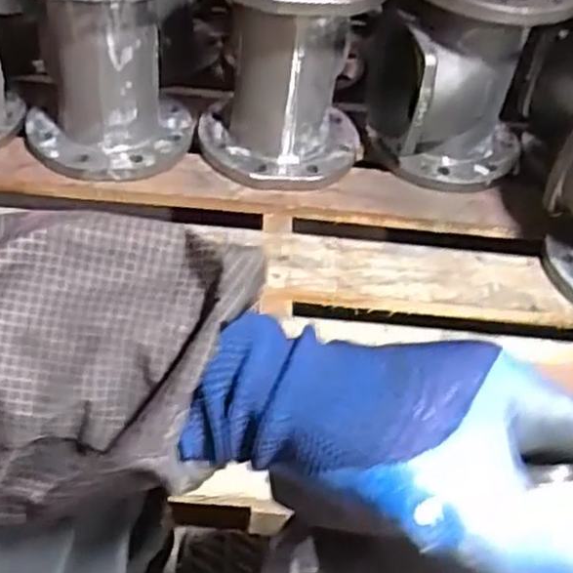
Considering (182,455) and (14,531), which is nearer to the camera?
(182,455)

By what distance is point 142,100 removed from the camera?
3.109 feet

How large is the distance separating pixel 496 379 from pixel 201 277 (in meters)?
0.104

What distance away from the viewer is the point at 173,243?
10.61 inches

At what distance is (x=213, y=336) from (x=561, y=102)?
0.899 m

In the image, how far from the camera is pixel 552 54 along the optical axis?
1015 mm

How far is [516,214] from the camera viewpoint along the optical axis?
99.3 centimetres

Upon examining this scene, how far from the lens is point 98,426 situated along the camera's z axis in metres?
0.258

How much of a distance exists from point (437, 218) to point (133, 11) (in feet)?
1.456

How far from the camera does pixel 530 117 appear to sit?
3.571ft

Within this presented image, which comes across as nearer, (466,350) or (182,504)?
(466,350)

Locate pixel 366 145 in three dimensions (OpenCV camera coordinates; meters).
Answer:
(0.112, -0.196, 1.094)

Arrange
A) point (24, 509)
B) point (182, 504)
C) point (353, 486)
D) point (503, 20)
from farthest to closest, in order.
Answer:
point (503, 20) > point (182, 504) > point (24, 509) > point (353, 486)

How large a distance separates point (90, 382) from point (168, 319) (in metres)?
0.034

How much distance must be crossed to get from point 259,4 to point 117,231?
0.646 metres

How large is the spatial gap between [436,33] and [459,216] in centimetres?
22.4

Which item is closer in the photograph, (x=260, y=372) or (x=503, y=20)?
(x=260, y=372)

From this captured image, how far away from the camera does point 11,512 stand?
27.7 centimetres

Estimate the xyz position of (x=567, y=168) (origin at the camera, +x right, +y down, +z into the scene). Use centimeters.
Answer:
(31.5, -13.1, 88.2)

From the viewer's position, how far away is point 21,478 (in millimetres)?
278

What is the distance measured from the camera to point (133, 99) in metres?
0.942

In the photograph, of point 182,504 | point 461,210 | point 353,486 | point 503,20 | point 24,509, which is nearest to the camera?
point 353,486

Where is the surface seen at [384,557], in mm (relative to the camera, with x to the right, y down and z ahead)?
(42, 117, 320)
